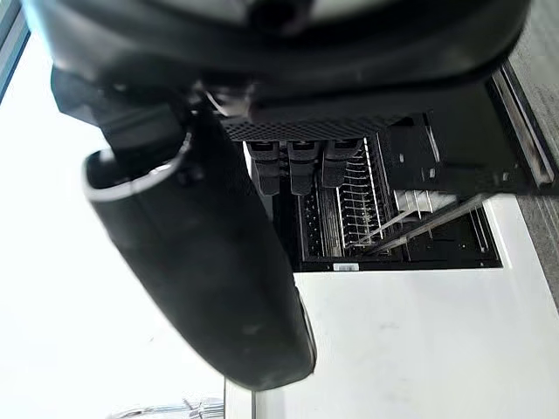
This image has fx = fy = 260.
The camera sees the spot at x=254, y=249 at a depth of 6.6 centimeters.
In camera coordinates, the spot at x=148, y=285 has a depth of 6.2 centimeters.
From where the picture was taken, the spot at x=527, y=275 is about 68.2 centimeters away.
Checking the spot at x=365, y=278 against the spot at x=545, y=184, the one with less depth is the spot at x=545, y=184.
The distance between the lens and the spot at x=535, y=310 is 64.7 centimeters.
